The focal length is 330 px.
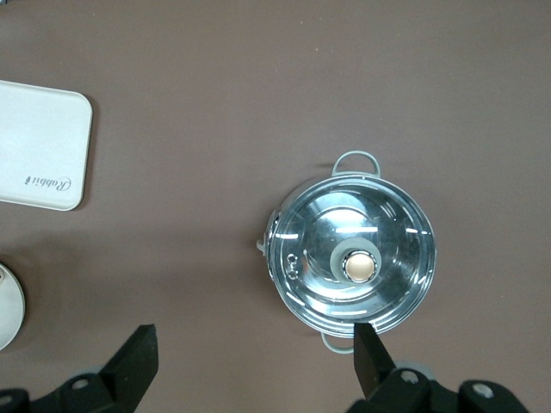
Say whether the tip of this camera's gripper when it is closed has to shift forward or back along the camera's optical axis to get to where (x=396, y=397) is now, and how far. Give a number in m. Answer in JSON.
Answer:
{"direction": "back", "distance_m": 0.070}

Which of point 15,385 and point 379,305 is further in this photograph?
point 15,385

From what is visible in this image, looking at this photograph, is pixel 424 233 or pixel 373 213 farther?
pixel 373 213

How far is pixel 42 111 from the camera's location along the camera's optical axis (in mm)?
614

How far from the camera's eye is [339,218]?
1.834ft

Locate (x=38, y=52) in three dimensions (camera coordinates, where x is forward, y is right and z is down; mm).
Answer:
(610, -442, -287)

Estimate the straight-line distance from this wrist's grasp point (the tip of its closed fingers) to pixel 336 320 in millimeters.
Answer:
389

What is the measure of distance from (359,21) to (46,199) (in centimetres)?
66.5

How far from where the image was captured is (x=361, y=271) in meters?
0.445

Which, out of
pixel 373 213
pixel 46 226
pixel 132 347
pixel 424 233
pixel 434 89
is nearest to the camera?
pixel 132 347

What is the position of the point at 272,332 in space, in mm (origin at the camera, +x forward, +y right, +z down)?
(633, -10, 238)

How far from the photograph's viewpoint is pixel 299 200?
1.605 feet

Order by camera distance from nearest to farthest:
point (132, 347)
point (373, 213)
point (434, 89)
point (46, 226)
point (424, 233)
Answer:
point (132, 347)
point (424, 233)
point (373, 213)
point (434, 89)
point (46, 226)

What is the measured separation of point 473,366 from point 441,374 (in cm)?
6.2

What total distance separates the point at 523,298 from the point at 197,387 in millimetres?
641

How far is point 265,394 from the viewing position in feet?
2.104

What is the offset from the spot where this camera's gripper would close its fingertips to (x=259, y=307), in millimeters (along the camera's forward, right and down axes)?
(466, -23, 129)

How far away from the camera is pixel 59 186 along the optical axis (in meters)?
0.622

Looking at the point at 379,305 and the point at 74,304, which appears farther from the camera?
the point at 74,304

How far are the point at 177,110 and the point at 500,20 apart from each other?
0.596 m

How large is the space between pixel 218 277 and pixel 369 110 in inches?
16.35

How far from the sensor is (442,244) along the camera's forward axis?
0.612 m

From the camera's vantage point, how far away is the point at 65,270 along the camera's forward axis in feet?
2.089

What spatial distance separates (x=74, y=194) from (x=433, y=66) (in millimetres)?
699

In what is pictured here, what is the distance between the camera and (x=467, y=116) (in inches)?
23.40

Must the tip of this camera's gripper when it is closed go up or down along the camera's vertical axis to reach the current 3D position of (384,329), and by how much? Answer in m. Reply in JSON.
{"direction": "down", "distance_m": 0.125}

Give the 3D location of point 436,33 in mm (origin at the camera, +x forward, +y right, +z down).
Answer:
(586, 283, -309)
